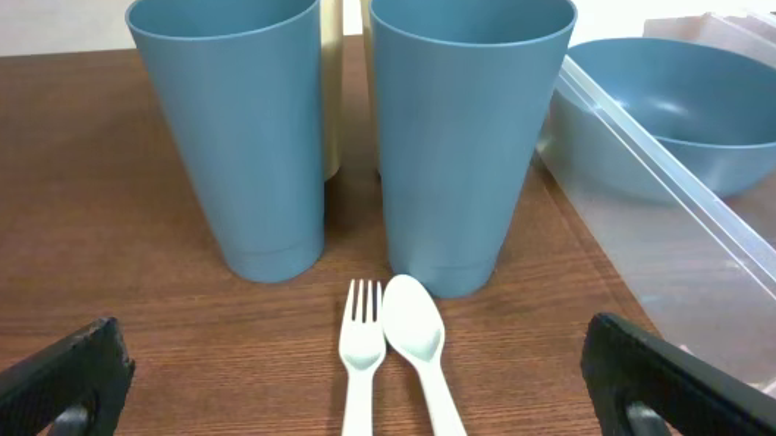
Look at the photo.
### Report the distance the white fork near (360, 326) lies ahead of the fingertips along the gripper's heading. Tell me briefly.
Approx. 133 millimeters.

